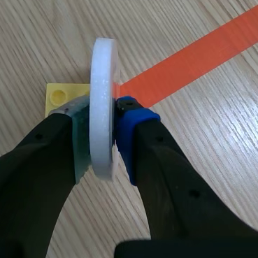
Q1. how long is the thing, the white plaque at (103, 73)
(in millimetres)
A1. 53

